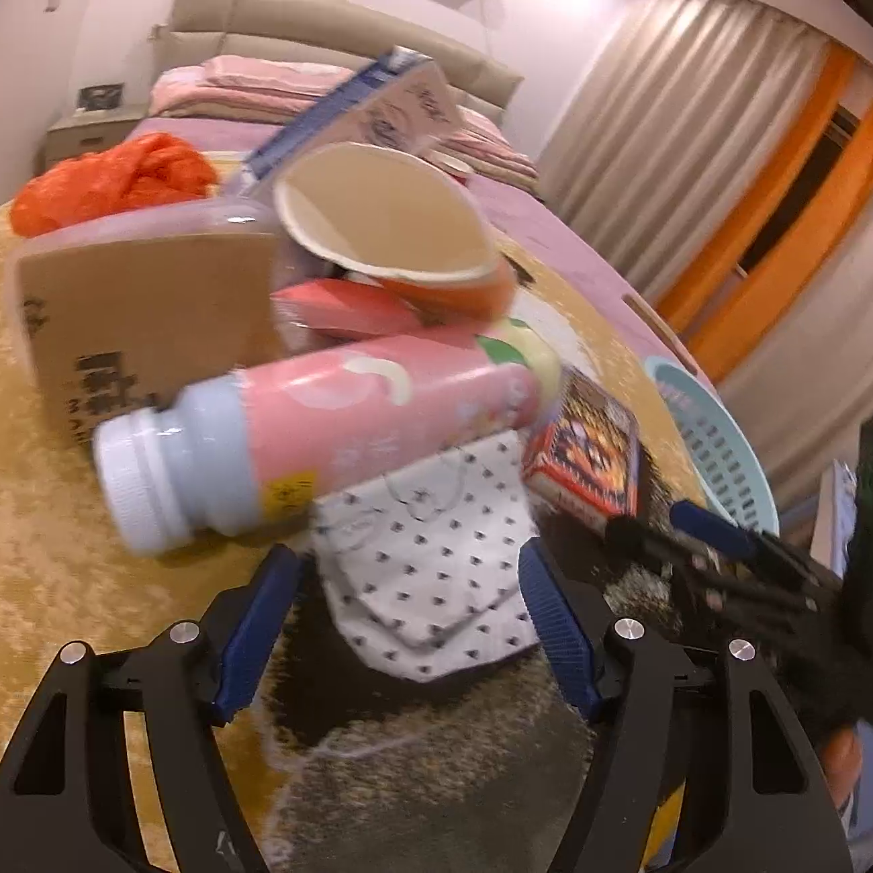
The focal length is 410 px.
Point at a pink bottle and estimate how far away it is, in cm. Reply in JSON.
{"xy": [331, 430], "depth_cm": 10.9}
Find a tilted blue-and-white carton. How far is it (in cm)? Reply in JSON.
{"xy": [371, 101], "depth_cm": 14.8}
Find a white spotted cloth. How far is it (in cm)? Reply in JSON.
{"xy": [432, 571], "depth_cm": 13.5}
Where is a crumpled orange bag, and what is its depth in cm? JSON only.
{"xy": [109, 182], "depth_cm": 12.9}
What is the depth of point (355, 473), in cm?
11.9
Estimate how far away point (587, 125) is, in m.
1.798
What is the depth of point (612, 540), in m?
0.167
